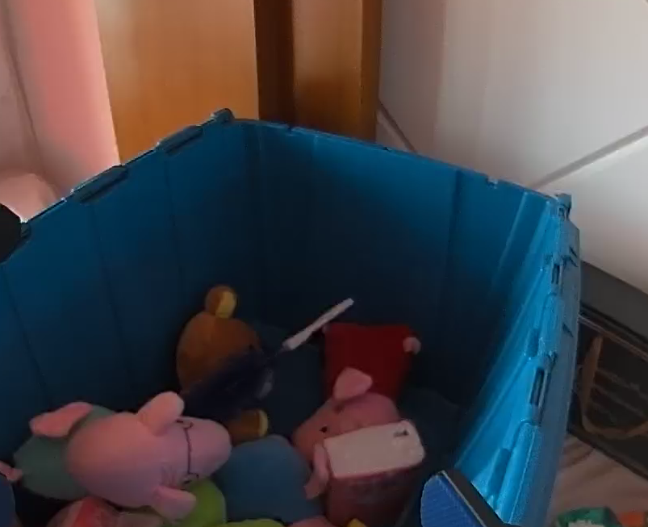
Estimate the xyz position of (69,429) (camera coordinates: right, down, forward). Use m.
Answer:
(-0.193, 0.126, 0.329)

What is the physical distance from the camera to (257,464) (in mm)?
424

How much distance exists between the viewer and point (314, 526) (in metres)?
0.398

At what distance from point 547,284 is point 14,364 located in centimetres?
41.9

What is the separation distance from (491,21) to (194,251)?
0.469 m

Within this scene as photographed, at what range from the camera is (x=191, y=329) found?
530 millimetres

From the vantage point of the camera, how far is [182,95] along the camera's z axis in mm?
654

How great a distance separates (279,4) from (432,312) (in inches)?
16.37

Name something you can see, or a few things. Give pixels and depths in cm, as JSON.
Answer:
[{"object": "crate", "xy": [310, 228], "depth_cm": 59.7}]

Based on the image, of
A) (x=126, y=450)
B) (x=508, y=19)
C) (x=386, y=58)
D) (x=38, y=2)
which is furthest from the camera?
(x=38, y=2)

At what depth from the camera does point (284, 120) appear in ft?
2.117

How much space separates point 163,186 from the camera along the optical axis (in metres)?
0.480

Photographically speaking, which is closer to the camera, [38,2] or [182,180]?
[182,180]

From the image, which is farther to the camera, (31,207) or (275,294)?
(31,207)

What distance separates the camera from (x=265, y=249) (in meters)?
0.635

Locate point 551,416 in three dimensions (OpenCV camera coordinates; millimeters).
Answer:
(125, 76, 237)

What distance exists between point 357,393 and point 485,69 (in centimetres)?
43.3

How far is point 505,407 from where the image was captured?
279mm
